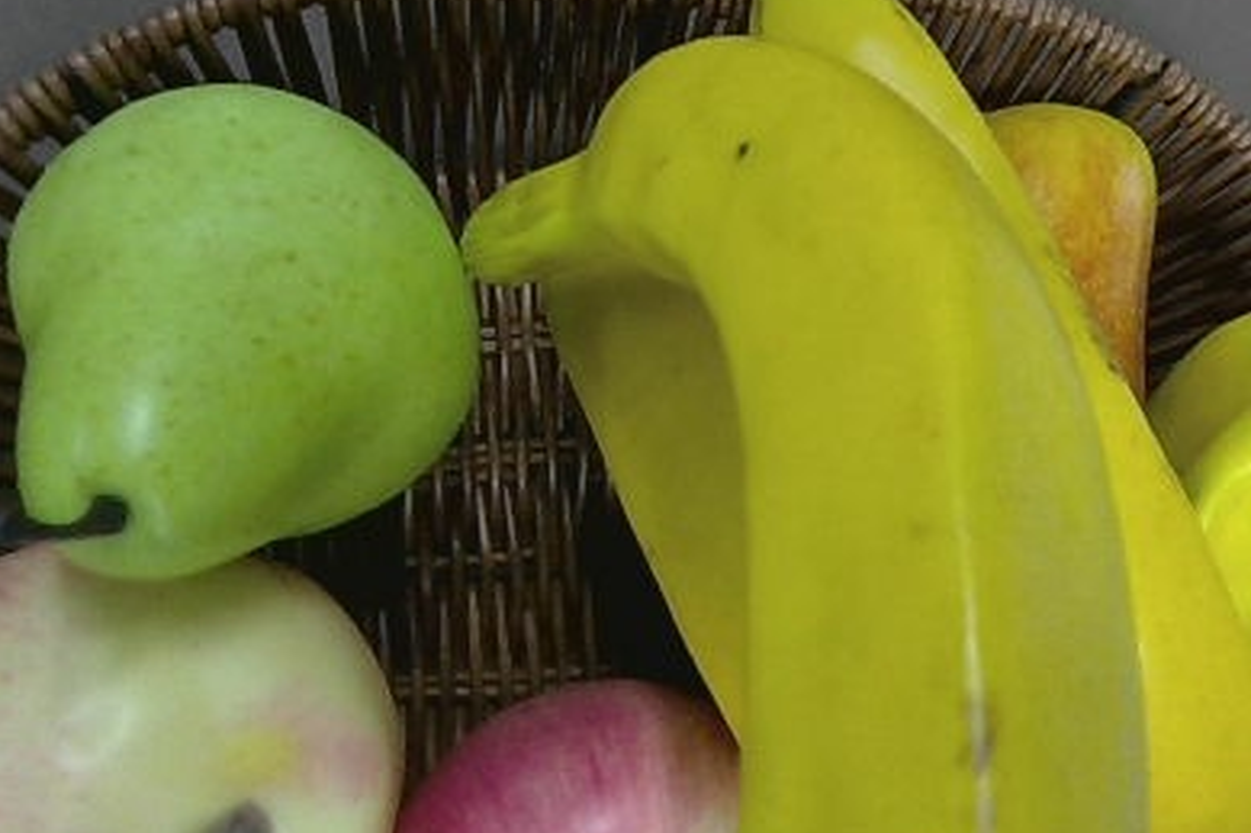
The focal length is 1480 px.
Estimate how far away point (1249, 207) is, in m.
0.317
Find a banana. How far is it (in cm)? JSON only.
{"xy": [815, 348], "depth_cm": 12.3}
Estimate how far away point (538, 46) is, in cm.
28.1
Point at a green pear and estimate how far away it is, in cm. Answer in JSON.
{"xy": [246, 303], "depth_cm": 20.9}
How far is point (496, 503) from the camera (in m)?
0.295
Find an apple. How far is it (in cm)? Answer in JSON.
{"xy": [101, 776], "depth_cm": 20.5}
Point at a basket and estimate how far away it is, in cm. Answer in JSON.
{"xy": [493, 583], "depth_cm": 29.4}
